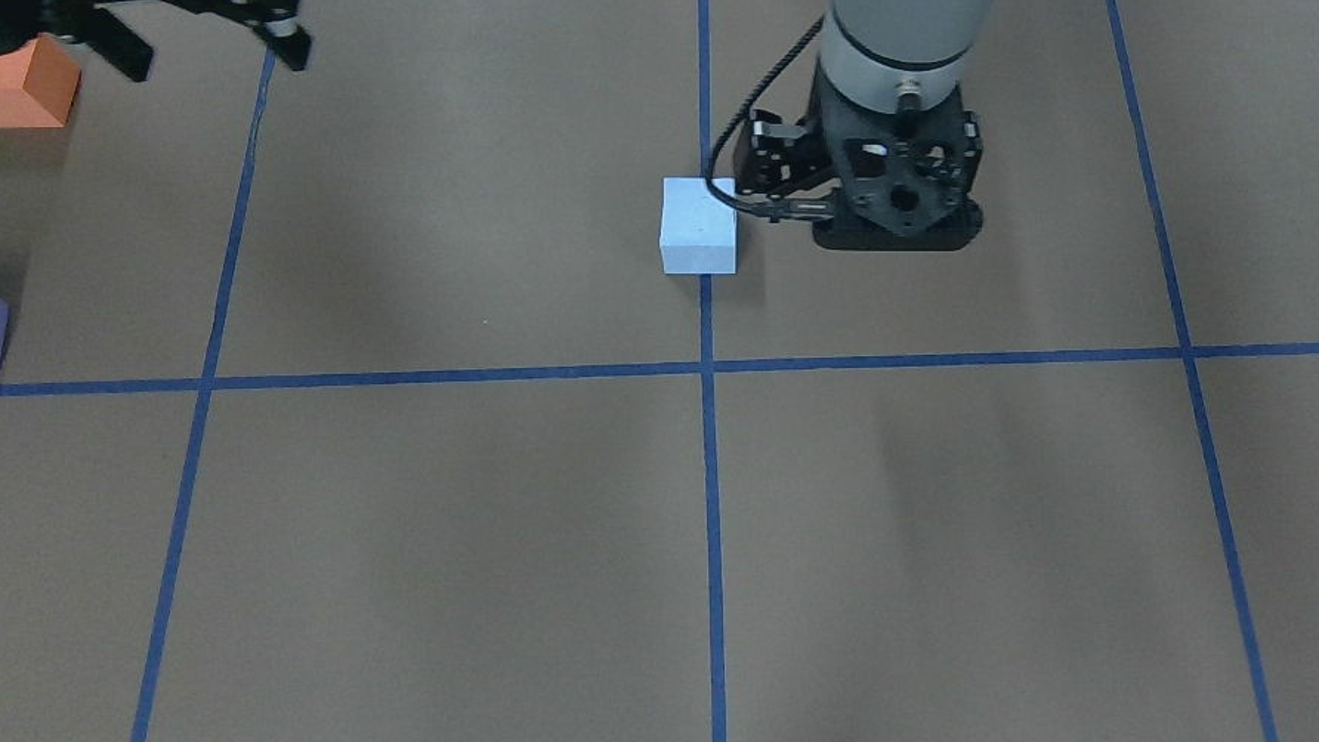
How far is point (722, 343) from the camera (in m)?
0.84
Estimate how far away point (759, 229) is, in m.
0.89
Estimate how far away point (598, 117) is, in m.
0.93
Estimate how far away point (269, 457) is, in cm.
78.6
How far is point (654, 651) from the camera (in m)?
0.75
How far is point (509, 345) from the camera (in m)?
0.84
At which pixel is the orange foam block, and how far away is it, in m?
(33, 83), 0.859 m
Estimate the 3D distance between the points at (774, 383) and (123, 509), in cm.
50.0
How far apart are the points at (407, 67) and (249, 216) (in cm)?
18.9
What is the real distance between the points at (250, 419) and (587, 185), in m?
0.32
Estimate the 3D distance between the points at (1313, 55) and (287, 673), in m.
1.03
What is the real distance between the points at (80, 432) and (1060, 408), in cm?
77.0
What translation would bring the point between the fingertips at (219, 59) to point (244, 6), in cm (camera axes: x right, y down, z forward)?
4.3, -1.5, -5.8
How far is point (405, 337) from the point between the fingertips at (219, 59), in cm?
34.8
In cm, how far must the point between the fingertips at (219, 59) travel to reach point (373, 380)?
35.1
